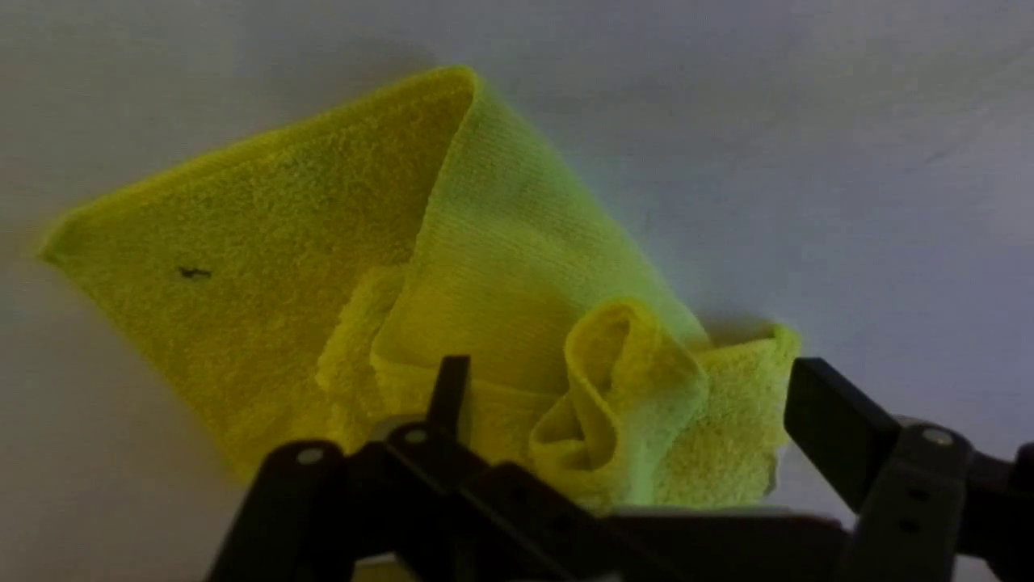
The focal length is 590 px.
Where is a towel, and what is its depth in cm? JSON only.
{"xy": [519, 243], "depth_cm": 18.8}
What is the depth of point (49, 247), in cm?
20.4
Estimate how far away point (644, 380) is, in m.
0.174
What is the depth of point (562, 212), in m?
0.190
